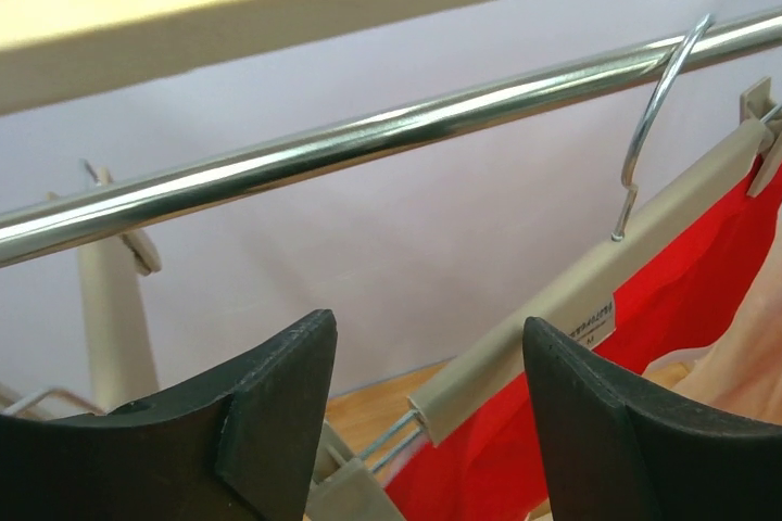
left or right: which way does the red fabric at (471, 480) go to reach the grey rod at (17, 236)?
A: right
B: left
B: left
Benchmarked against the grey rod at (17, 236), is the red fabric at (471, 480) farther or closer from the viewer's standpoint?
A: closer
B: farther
B: farther
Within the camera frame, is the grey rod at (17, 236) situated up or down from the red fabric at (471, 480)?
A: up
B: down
A: up
